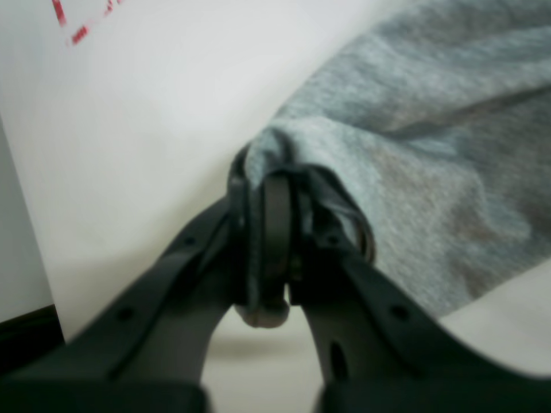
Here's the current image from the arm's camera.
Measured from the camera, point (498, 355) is 16 cm away.
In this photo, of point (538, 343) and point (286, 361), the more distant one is point (286, 361).
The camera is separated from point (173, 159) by 25 cm.
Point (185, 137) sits 24 cm from the camera.
